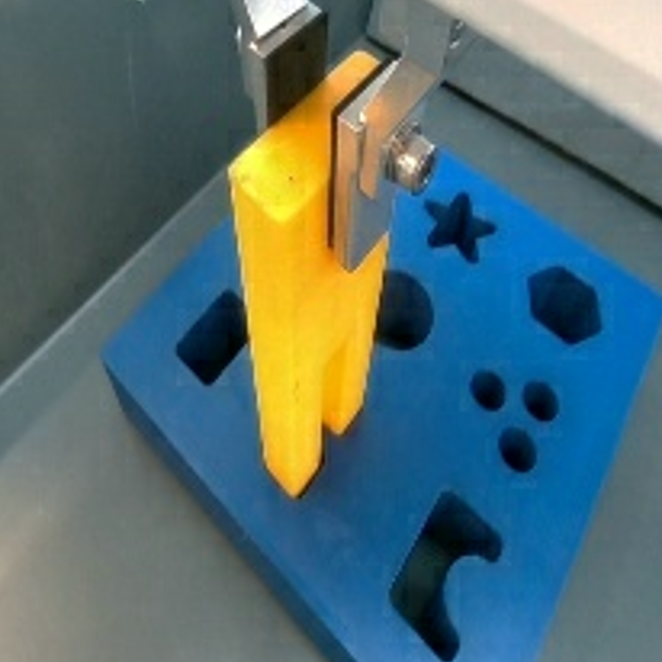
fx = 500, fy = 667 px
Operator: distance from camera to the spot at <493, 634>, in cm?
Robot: The camera is separated from the spot at <493, 634> by 21.5 cm.
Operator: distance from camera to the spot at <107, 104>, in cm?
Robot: The camera is separated from the spot at <107, 104> by 30.8 cm.
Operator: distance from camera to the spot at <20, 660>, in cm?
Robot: The camera is separated from the spot at <20, 660> by 23.9 cm.
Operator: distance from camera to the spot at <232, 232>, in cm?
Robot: The camera is separated from the spot at <232, 232> by 30.2 cm.
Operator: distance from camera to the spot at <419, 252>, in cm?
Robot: The camera is separated from the spot at <419, 252> by 30.3 cm.
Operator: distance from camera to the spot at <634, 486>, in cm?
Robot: The camera is separated from the spot at <634, 486> by 30.2 cm.
